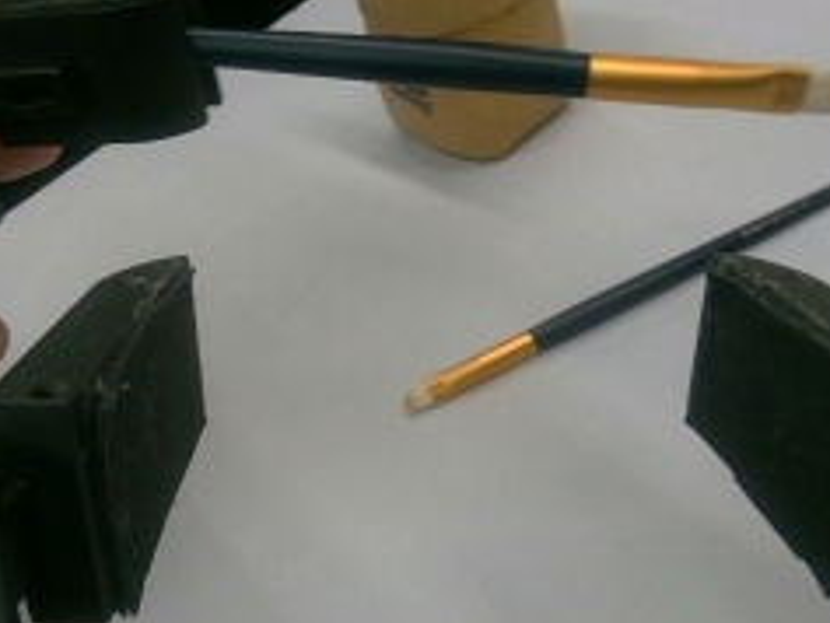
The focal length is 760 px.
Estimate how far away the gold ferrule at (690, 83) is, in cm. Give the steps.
Real size ~ 3.5 cm
Endpoints: (590, 78), (807, 89)
Size in pixels = sqrt((807 - 590)**2 + (89 - 78)**2) = 217 px
Distance = focal length * real size / size in pixels = 760 * 3.5 / 217 = 12.3 cm
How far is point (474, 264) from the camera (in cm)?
27.4
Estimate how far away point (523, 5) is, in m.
0.273
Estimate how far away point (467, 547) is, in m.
0.199
